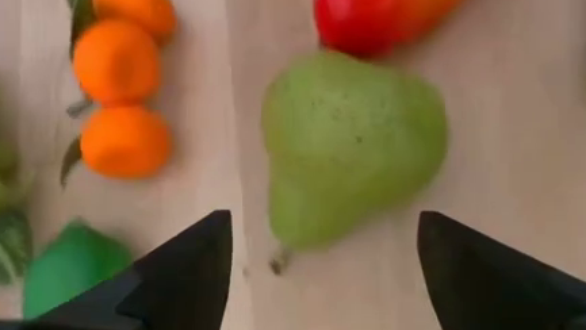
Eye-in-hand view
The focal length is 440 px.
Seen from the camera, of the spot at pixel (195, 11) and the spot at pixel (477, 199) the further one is the spot at pixel (195, 11).
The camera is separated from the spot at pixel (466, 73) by 22.6 cm.
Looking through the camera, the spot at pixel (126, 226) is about 24.4 cm away.
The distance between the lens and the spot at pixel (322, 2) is 20.4 cm.
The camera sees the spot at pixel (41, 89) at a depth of 27.1 cm.
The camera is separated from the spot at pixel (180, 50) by 25.9 cm.
